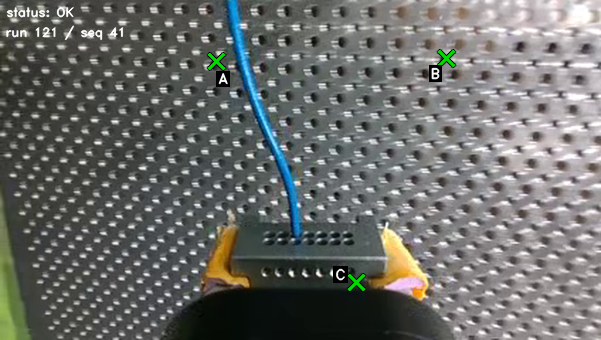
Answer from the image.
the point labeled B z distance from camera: 29.7 cm.
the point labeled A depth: 33.1 cm.
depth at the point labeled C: 12.2 cm.
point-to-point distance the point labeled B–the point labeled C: 22.5 cm.
